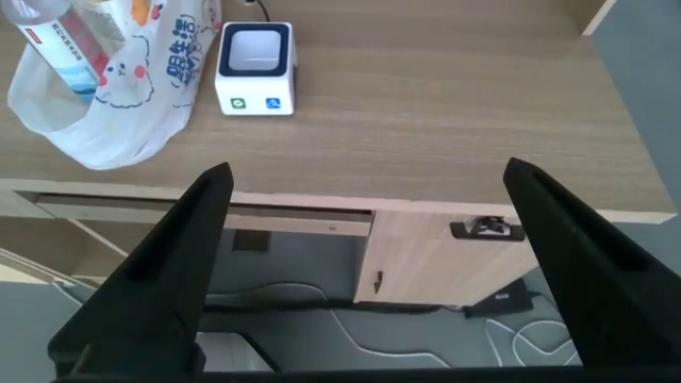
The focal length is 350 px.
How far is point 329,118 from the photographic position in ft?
1.582

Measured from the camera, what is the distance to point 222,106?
18.18 inches

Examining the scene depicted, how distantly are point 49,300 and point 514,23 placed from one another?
4.642 feet

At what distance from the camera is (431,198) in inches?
16.81

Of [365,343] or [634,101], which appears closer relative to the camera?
[365,343]

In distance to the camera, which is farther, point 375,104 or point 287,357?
point 287,357

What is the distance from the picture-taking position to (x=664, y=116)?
5.201 feet

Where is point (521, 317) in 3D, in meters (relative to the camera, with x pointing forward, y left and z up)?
(1.091, -0.571, -0.402)

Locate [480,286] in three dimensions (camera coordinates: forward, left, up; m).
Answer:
(0.848, -0.342, -0.236)

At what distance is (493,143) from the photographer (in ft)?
1.552

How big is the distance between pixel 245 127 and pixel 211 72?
0.377 feet

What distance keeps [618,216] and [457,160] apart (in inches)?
8.36

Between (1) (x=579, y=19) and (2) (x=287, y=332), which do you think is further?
(2) (x=287, y=332)

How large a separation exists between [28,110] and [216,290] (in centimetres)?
81.1

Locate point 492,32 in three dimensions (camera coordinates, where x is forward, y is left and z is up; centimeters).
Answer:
(59.5, -26.0, 26.9)

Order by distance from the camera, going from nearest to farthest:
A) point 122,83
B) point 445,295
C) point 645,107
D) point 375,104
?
1. point 122,83
2. point 375,104
3. point 445,295
4. point 645,107

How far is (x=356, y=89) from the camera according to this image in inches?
20.19

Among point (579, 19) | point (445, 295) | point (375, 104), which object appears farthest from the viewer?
point (445, 295)

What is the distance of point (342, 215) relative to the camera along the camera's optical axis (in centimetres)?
50.5

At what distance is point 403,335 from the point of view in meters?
1.038

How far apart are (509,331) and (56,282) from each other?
1.406m

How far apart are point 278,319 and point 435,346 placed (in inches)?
18.61

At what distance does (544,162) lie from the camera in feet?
1.514
